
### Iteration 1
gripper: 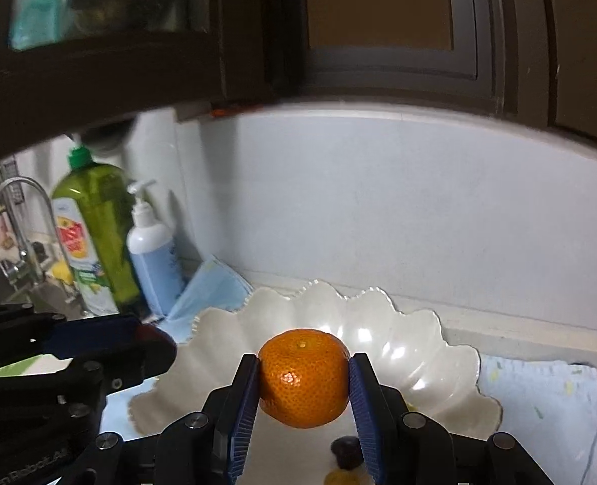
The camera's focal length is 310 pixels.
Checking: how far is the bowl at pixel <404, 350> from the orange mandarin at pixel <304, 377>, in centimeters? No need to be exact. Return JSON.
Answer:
{"result_cm": 20}
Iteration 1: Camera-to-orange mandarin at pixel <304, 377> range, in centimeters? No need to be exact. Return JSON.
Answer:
{"result_cm": 10}

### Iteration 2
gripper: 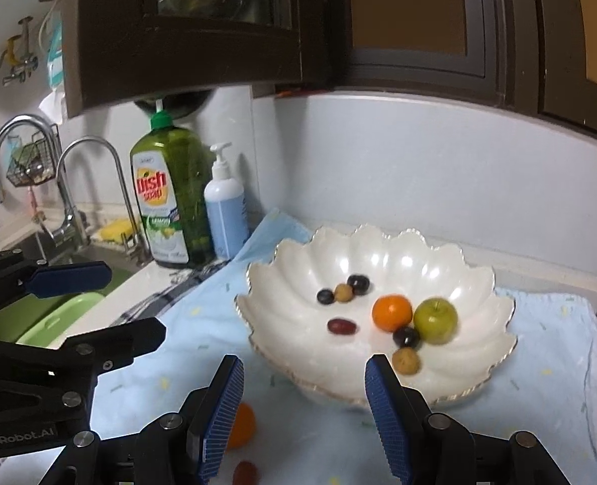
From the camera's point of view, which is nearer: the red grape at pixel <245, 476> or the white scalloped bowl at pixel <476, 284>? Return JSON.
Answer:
{"result": "red grape"}
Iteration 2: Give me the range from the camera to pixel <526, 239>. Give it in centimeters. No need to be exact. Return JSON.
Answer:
{"result_cm": 34}
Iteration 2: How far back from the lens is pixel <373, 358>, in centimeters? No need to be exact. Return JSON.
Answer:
{"result_cm": 11}
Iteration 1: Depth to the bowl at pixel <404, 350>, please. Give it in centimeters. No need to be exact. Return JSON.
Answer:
{"result_cm": 27}
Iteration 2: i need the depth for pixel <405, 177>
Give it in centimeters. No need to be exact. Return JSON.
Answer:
{"result_cm": 39}
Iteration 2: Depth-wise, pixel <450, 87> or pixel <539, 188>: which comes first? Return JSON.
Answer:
{"result": "pixel <539, 188>"}
